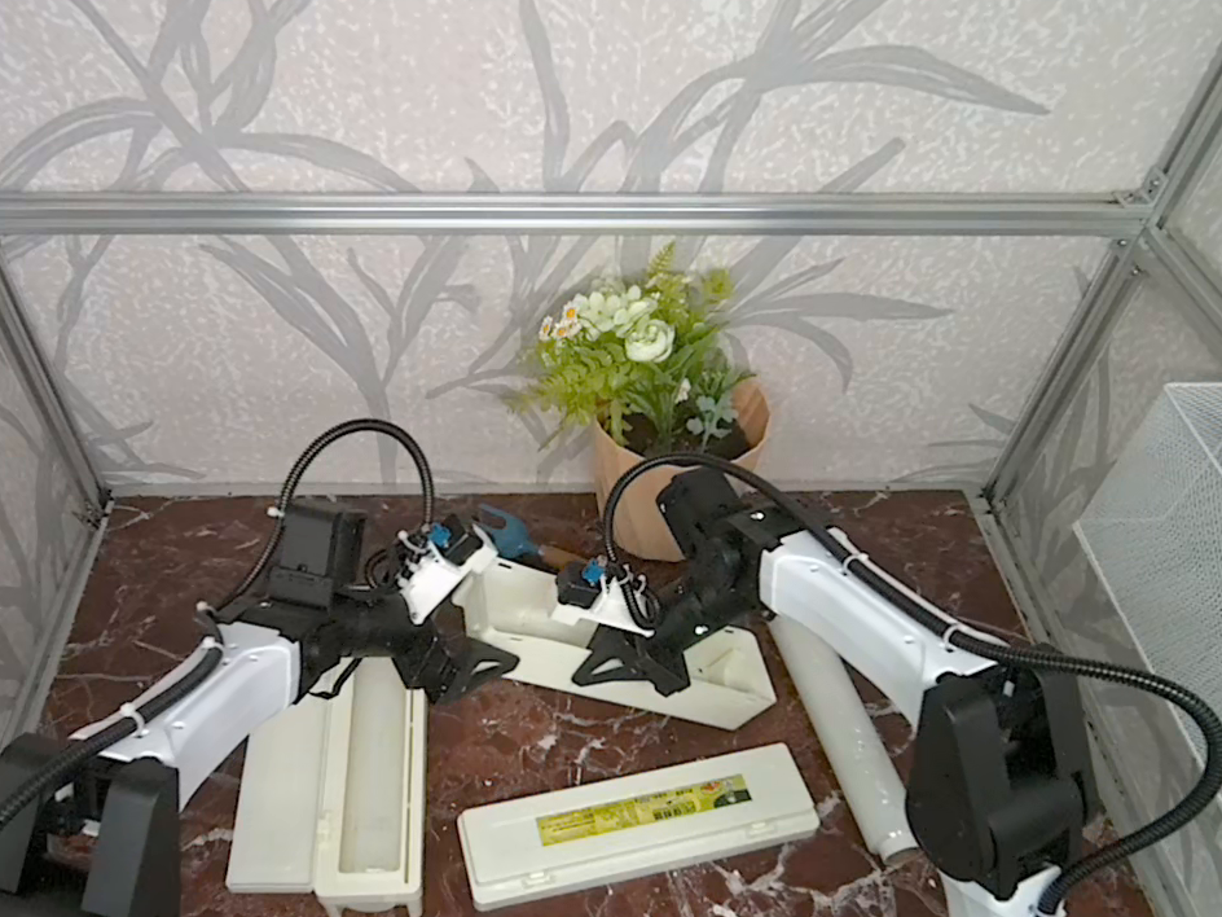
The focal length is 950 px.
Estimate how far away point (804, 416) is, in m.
1.196
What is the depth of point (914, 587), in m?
1.139
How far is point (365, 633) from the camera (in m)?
0.780
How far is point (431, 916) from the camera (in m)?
0.884
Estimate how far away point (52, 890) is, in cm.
49.1
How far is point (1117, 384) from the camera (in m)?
1.057
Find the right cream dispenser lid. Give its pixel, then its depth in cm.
(678, 815), 91.4 cm
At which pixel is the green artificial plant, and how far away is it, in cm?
(656, 355), 93.8 cm
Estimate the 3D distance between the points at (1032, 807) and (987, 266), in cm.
70.5
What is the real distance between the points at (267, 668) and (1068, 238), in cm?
93.6
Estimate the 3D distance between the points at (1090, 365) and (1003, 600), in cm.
28.1
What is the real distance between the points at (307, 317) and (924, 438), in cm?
78.3
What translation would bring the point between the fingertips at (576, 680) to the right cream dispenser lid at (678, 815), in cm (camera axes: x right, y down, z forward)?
9.9, 13.1, 1.5
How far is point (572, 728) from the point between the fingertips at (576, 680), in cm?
13.1
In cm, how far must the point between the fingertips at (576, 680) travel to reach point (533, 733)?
13.6
